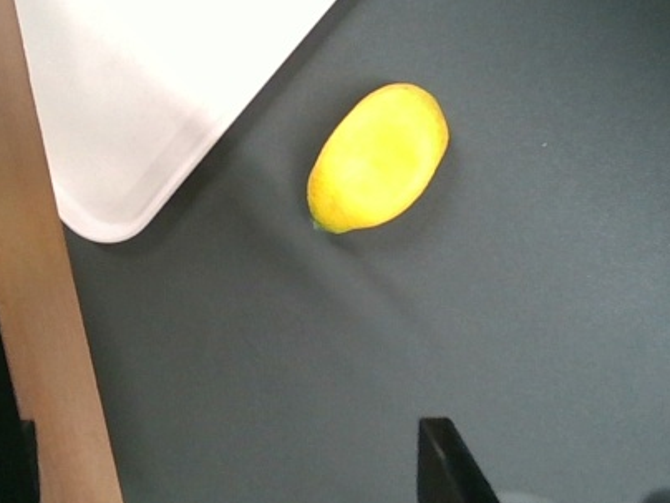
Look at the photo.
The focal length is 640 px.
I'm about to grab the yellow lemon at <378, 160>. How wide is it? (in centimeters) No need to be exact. I'd put it at 5 centimetres.
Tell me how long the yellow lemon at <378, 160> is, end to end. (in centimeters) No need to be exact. 8 centimetres.
